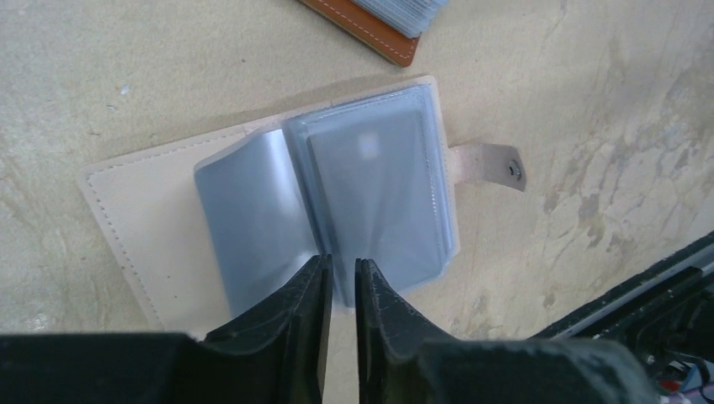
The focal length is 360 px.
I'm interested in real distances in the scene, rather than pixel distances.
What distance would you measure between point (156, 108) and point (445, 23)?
142 mm

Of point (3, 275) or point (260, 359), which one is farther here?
point (3, 275)

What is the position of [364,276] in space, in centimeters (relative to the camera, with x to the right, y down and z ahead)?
(0.1, 2.3, 11.5)

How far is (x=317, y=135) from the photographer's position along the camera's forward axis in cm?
14.7

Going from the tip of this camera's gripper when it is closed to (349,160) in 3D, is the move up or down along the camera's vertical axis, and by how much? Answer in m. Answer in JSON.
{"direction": "up", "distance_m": 0.043}

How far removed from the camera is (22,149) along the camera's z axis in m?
0.123

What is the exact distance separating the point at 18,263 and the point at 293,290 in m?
0.109

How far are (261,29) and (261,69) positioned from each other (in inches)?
0.62

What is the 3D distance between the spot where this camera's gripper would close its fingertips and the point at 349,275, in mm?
21

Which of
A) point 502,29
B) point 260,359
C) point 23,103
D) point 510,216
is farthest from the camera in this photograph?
point 510,216

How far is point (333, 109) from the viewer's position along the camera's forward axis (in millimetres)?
155

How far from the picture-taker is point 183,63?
5.45 inches

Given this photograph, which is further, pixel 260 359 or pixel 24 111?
pixel 24 111

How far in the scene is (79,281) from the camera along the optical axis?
13.9 centimetres

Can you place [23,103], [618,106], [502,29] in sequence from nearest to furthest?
1. [23,103]
2. [502,29]
3. [618,106]

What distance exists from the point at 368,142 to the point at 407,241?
52mm

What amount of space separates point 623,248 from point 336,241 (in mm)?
282

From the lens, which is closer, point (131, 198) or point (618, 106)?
point (131, 198)

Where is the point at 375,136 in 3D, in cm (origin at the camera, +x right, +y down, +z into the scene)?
(0.6, -2.9, 15.7)

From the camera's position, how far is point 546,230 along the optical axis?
0.258 meters

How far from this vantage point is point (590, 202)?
0.275 meters

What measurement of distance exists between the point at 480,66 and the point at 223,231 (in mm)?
159

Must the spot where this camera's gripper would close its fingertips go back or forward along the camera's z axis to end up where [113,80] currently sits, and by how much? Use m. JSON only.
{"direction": "back", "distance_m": 0.018}

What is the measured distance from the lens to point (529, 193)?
241mm

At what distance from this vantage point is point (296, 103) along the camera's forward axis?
16.1 cm

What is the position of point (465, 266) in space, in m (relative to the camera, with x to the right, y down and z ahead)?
(0.066, 0.040, 0.231)

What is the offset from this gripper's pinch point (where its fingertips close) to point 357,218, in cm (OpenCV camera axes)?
(0.5, -1.8, 1.2)
